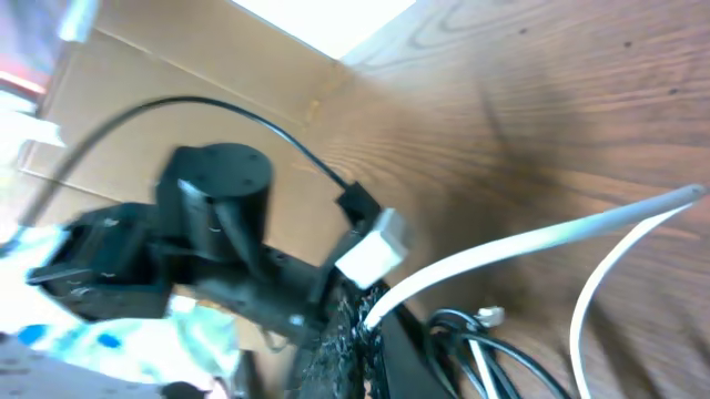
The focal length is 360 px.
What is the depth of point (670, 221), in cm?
18.4
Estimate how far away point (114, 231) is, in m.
0.257
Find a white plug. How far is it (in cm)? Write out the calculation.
Location: (373, 258)
Edge pixels: (351, 279), (405, 222)
Apparent span = √((405 - 351)² + (279 - 222)²) = 79 px
Real span ≈ 5.0 cm
Depth = focal length · real span / apparent span = 360 · 5.0 / 79 = 22.8 cm
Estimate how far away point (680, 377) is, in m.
0.160
